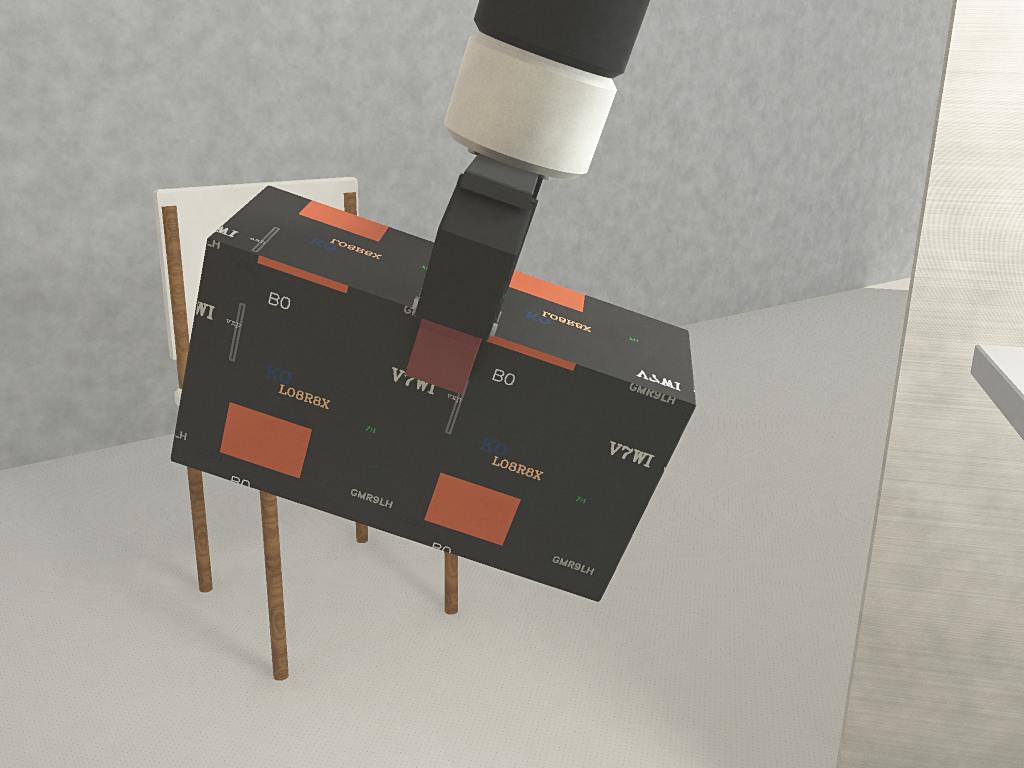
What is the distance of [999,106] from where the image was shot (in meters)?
1.021

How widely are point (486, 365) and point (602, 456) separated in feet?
0.187

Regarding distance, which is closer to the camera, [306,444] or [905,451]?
[306,444]

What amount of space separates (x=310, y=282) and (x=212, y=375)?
5.9cm

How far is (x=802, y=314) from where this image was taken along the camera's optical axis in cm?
441.6

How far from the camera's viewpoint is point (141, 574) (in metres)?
2.126

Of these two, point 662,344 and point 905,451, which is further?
point 905,451

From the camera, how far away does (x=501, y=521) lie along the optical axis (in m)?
0.385

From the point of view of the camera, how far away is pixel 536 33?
31.8cm

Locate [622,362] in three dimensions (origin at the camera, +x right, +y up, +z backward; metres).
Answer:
(0.041, 0.008, -0.360)

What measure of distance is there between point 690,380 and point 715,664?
1.608 metres

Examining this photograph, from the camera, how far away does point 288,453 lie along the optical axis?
381 millimetres

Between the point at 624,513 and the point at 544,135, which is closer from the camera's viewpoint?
the point at 544,135

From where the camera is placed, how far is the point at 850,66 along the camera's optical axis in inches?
174.09

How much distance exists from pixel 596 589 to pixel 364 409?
0.121 metres

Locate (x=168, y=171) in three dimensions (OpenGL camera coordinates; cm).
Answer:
(-96.2, 59.5, -269.7)

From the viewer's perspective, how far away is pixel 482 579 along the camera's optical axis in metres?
2.130
